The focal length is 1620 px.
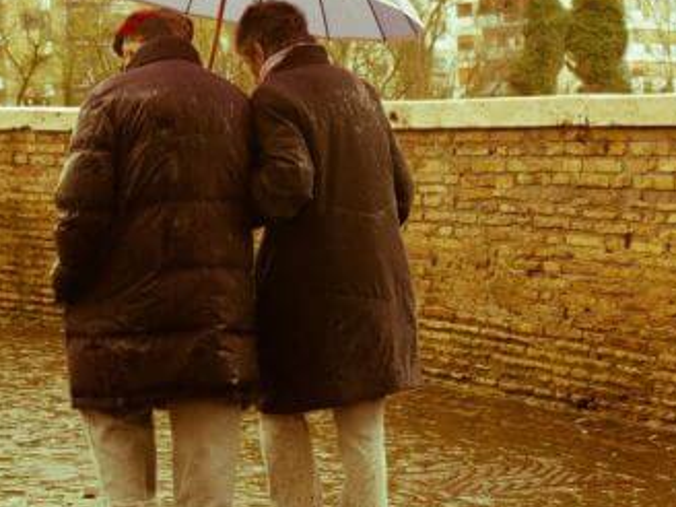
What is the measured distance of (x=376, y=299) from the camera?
17.4 ft

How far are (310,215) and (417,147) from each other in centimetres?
509

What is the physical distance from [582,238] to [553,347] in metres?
0.71

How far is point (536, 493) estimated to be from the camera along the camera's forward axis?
7.24 metres

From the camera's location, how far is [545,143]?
9.37 m

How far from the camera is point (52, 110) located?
43.5 feet

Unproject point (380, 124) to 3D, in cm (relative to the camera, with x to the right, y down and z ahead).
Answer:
(14, -43, 547)

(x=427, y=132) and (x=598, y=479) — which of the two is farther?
(x=427, y=132)

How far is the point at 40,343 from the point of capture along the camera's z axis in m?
12.5

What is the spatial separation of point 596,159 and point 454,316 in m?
1.62

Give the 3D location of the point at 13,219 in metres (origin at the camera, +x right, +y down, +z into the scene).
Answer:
(-2.72, -0.29, 13.65)

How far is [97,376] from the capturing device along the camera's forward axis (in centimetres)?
517

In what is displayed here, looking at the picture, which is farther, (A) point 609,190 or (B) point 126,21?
(A) point 609,190

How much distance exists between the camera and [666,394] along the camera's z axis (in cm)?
876

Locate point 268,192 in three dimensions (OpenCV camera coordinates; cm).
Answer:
(-22, -19, 514)

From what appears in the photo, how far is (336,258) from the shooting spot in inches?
208

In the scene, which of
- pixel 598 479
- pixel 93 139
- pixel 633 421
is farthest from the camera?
pixel 633 421

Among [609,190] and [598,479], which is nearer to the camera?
[598,479]

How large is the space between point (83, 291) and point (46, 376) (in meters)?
5.65

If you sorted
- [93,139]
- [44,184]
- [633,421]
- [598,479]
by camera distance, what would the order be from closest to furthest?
1. [93,139]
2. [598,479]
3. [633,421]
4. [44,184]

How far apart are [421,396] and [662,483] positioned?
8.91 feet

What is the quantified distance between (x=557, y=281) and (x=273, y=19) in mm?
4349

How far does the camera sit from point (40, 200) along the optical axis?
13.5 metres
